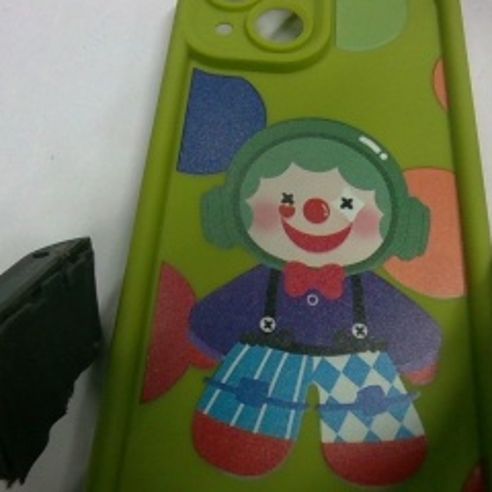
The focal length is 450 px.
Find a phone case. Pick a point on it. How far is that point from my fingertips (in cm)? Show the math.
Where the fingertips would meet: at (291, 272), depth: about 11.2 cm
Phone case: at (306, 374), depth: about 7.8 cm
Ahead = object depth - fingertip depth = 7.8 - 11.2 = -3.4 cm
Right of the fingertips: about 0.0 cm
Down from the fingertips: about 1.6 cm
Straight-line distance = sqrt(ahead^2 + right^2 + down^2) = sqrt((-3.4)^2 + 0.0^2 + 1.6^2) = 3.8 cm
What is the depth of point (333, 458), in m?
0.073
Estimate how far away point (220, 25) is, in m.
0.111
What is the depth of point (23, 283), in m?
0.068
